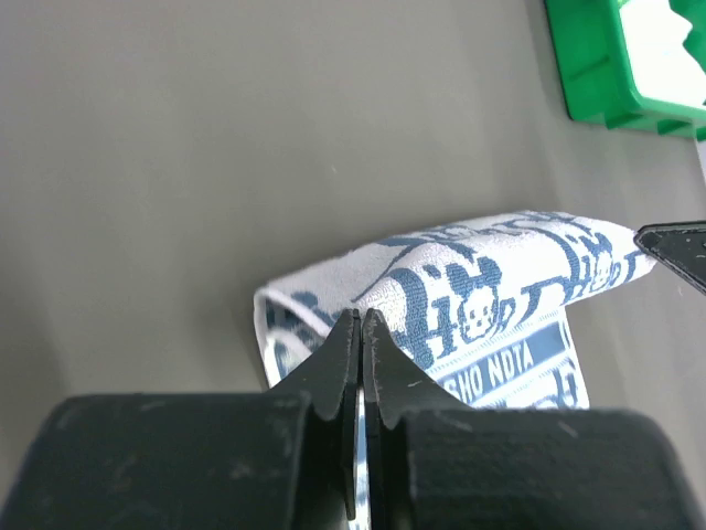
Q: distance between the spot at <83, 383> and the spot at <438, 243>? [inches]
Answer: It's about 6.2in.
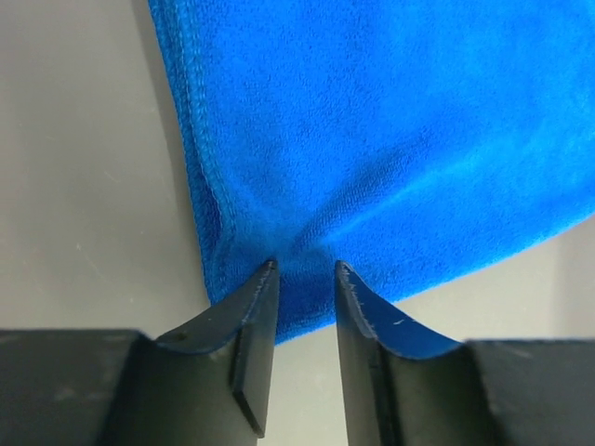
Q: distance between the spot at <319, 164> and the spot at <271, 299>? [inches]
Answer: It's about 2.1in.
